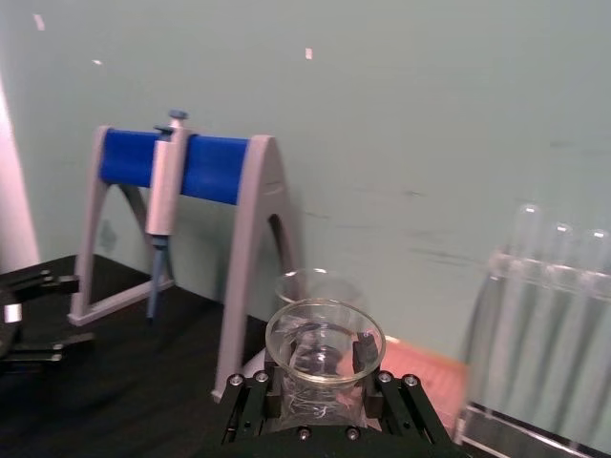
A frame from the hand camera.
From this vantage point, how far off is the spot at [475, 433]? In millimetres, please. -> 360 mm
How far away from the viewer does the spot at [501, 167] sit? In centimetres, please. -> 33.5 cm
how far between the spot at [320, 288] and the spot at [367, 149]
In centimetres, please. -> 16.8 cm
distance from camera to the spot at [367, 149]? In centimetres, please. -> 40.4 cm
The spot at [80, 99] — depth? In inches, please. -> 27.3 in
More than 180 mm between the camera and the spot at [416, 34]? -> yes
